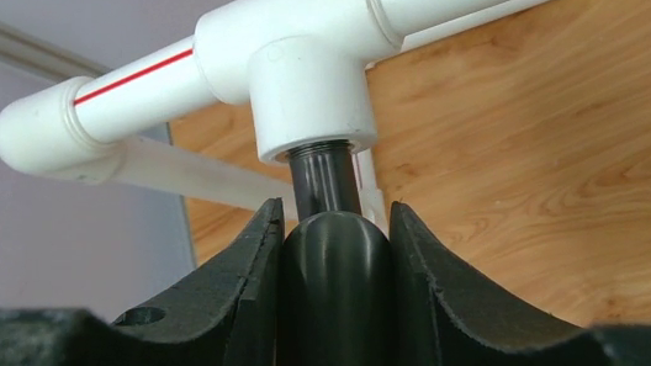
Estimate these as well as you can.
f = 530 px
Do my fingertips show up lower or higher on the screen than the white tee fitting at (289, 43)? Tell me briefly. The fingertips are lower in the image.
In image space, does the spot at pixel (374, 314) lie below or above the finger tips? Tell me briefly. The spot at pixel (374, 314) appears below the finger tips in the image.
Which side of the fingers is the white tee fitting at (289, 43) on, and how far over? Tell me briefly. 0.6 inches left or so.
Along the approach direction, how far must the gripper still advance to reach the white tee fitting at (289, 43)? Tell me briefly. 1.7 inches forward.
